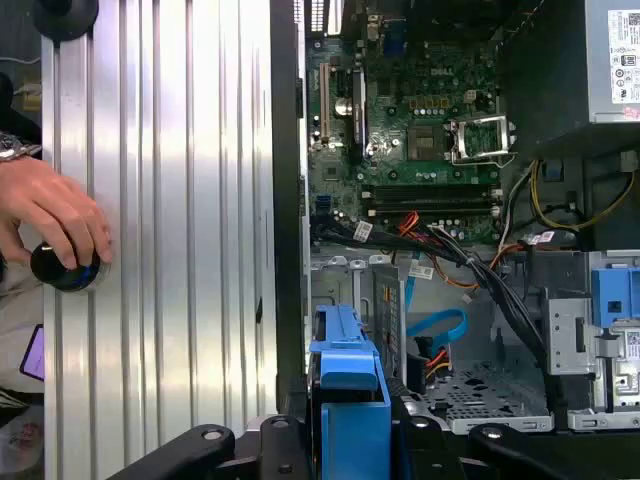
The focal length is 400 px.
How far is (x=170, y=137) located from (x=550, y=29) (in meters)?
0.42

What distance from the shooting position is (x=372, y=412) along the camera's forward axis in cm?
11.8

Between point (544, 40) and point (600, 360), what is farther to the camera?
point (544, 40)

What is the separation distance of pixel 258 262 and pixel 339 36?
283mm

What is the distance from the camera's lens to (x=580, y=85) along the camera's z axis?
333 mm

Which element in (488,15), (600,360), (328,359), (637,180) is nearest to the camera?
(328,359)

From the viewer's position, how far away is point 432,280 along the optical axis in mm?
476

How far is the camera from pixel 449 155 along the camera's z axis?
18.14 inches

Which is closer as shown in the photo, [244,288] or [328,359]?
[328,359]

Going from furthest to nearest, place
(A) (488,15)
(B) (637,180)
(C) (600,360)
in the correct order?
(B) (637,180)
(A) (488,15)
(C) (600,360)

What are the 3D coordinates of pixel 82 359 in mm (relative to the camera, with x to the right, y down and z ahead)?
(-282, 138, 472)

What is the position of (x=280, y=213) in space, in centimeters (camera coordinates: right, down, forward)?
(-2.8, -2.3, 29.9)

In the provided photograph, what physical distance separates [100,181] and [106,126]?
0.220 ft

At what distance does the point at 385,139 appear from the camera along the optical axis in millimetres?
461

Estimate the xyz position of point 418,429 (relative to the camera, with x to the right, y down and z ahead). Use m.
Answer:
(0.028, 0.052, 0.110)

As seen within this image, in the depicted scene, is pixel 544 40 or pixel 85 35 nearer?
pixel 544 40

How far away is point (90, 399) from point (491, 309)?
49.4cm

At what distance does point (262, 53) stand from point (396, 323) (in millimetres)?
364

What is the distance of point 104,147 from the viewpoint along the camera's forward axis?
476 mm

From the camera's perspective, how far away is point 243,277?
48.3 cm

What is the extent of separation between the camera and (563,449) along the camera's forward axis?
30.9 centimetres

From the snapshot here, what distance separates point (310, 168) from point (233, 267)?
0.15 m

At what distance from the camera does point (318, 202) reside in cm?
45.2
